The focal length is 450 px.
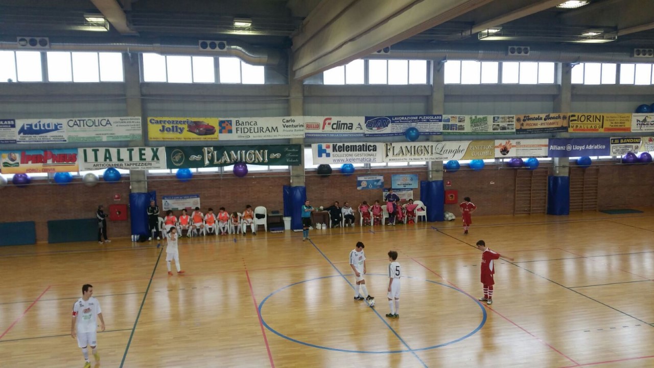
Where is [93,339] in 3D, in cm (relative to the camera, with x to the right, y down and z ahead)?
(-426, 283, 819)

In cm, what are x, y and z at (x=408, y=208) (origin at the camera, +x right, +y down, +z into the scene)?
(408, 124, 2250)

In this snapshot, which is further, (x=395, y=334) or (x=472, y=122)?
(x=472, y=122)

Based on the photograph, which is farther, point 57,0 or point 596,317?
point 57,0

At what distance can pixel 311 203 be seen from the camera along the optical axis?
22.1m

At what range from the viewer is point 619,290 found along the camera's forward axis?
12133 millimetres

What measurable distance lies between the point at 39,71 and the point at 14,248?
7492mm

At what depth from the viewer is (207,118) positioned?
2005cm

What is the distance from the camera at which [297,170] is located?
21312mm

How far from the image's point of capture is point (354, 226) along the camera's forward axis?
72.6 feet

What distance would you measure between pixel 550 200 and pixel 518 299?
14.9m

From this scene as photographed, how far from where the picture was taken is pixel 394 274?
10.1 meters

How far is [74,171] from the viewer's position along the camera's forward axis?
63.0ft

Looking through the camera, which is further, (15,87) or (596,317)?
(15,87)

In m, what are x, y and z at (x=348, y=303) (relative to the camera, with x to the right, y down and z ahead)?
(0.54, 3.05, 11.48)

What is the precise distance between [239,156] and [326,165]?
416 cm

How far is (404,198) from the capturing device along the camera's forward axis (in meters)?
23.1

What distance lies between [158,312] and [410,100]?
1626 centimetres

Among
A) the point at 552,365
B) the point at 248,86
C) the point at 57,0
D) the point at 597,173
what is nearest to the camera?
the point at 552,365

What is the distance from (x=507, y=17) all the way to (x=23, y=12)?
16.3 metres

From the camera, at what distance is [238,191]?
21312 millimetres

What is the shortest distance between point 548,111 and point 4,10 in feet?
81.4

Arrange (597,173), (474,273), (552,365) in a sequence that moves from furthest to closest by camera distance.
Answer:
(597,173), (474,273), (552,365)
